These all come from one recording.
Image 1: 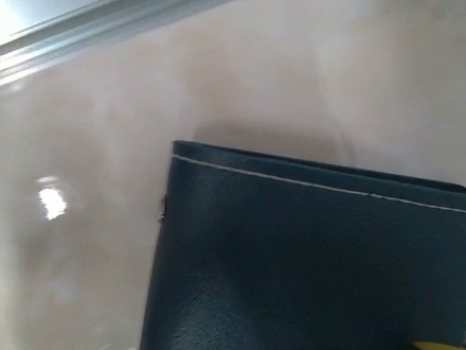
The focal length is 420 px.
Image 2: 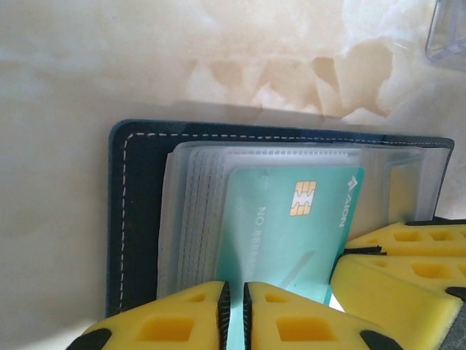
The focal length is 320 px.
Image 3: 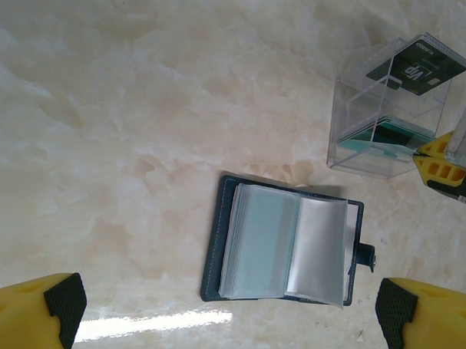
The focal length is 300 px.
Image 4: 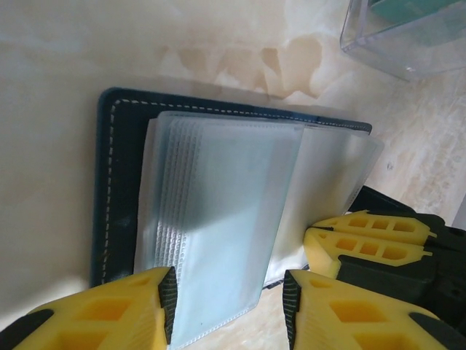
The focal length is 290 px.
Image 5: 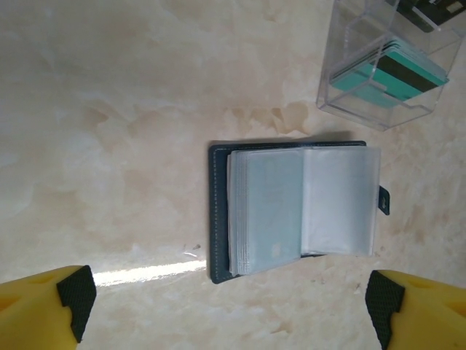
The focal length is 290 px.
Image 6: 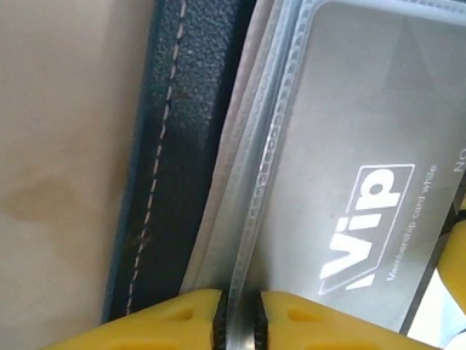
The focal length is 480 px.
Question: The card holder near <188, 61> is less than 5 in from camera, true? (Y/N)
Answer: Y

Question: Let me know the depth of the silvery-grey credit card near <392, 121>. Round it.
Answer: 3 in, roughly.

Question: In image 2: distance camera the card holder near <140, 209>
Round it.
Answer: That's 3 in.

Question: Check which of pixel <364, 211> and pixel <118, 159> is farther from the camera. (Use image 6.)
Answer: Pixel <364, 211> is the more distant one.

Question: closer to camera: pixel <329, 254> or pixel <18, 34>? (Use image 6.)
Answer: That's pixel <18, 34>.

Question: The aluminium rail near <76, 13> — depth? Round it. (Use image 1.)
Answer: Depth: 5 in.

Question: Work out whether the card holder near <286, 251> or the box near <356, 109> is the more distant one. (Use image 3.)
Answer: The box is the farther one.

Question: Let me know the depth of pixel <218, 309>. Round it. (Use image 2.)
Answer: About 3 in from the camera.

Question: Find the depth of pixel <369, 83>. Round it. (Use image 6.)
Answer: Depth: 3 in.

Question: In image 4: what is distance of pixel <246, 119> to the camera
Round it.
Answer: 4 in or so.

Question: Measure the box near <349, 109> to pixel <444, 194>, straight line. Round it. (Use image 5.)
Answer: Around 10 in, point to point.

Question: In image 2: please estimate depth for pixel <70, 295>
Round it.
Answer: Approximately 3 in.

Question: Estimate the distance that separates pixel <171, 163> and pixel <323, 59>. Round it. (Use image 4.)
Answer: Best guess: 4 in.

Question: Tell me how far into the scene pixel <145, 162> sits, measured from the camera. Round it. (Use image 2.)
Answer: The depth is 3 in.

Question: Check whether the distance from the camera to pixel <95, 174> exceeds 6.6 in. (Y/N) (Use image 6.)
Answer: N

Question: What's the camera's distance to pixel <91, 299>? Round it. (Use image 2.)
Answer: That's 3 in.

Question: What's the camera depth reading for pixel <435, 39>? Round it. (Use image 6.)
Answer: 3 in, roughly.

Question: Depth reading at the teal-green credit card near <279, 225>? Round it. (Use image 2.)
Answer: 4 in, roughly.

